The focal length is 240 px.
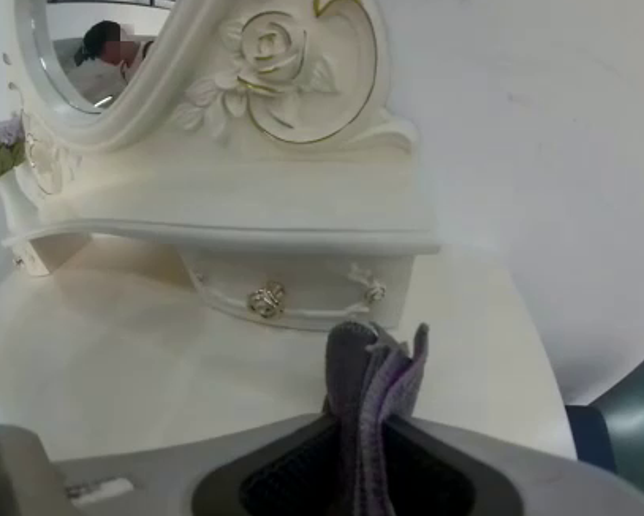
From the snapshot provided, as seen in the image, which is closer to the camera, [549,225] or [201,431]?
[201,431]

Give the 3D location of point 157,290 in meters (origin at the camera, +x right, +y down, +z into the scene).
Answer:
(-0.176, 0.029, 0.234)

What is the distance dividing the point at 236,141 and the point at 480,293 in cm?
27.9

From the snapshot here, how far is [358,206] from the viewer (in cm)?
13.8

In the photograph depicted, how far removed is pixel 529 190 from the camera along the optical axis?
0.20 meters

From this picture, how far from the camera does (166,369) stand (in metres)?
0.16

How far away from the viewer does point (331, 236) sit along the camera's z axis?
11.4cm

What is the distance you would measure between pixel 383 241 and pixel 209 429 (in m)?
0.15

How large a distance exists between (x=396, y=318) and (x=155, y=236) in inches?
6.66

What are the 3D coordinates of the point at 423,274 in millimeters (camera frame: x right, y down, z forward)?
(100, 15, 221)

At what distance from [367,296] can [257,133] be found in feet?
0.60

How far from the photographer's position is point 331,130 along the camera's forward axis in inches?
7.69

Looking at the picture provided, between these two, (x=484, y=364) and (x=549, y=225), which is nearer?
(x=484, y=364)

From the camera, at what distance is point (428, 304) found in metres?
0.19

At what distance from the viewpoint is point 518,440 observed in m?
0.09

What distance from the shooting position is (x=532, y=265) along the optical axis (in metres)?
0.23

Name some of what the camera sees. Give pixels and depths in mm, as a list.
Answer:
- folded purple-grey cloth (371,356): 95 mm

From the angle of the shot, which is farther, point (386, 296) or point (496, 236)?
point (496, 236)
